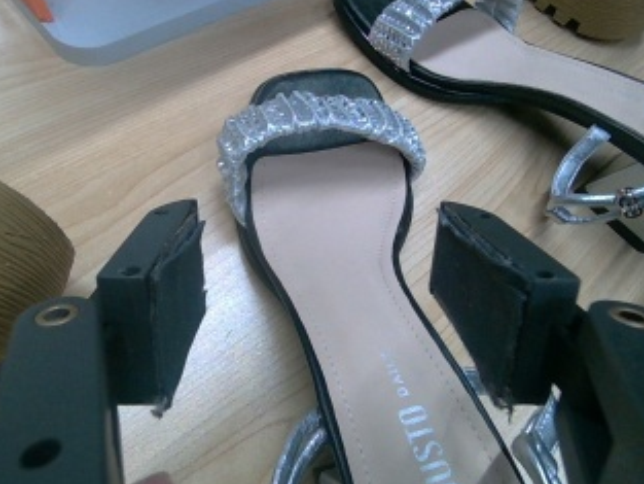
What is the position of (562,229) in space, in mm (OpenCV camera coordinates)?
(129, -7, 248)

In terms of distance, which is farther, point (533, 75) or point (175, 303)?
point (533, 75)

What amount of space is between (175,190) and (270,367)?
0.311 ft

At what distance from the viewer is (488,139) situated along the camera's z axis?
270 millimetres

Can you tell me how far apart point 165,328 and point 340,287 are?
3.93 inches

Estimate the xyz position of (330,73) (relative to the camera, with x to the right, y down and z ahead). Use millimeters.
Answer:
(4, -91, 240)

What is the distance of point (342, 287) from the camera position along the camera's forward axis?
0.572 feet

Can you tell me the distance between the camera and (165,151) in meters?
0.22

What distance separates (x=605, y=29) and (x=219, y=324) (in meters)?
0.34

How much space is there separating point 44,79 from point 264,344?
182mm

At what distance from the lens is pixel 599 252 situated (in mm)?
246

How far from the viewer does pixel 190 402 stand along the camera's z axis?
0.17 meters

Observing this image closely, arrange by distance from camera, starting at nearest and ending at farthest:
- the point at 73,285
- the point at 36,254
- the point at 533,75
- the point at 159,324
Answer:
the point at 159,324, the point at 36,254, the point at 73,285, the point at 533,75

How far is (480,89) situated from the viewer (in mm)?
262

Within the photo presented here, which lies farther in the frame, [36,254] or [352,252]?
[352,252]

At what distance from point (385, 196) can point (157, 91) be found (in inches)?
5.31

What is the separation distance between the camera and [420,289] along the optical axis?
0.21 m

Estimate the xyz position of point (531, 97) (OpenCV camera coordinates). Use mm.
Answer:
(114, -78, 250)

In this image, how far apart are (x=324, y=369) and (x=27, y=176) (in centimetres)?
16.3

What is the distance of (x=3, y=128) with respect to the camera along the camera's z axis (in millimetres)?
205

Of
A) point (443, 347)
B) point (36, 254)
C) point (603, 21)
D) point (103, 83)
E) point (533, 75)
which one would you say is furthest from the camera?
point (603, 21)

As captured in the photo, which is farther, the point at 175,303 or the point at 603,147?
the point at 603,147

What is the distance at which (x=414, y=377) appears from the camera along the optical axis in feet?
0.48
